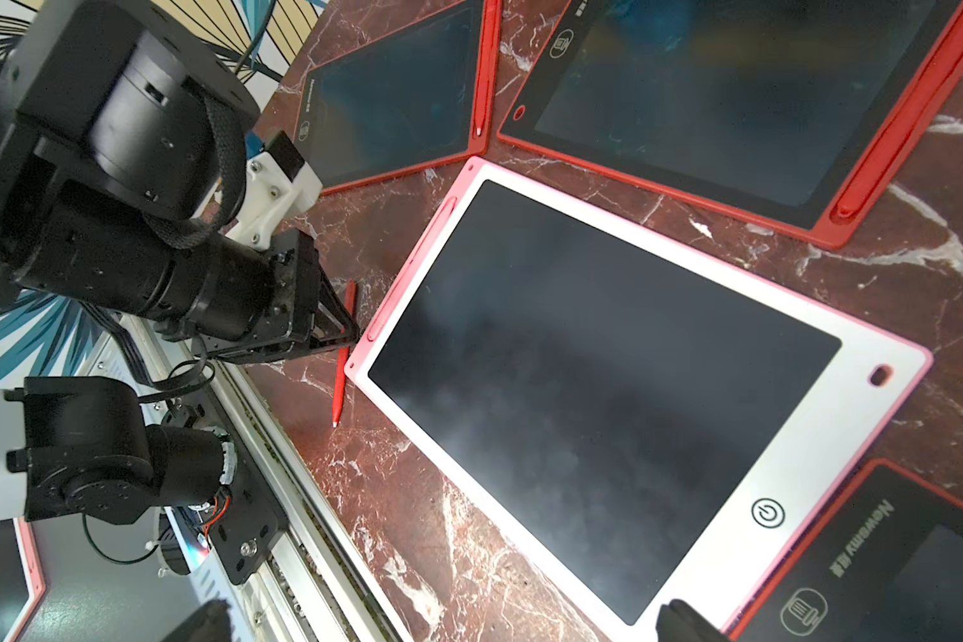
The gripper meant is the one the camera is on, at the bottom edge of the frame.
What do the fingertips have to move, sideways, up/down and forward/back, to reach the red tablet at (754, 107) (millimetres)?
right by 175, up by 106, forward by 218
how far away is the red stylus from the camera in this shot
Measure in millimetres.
369
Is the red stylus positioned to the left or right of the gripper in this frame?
left
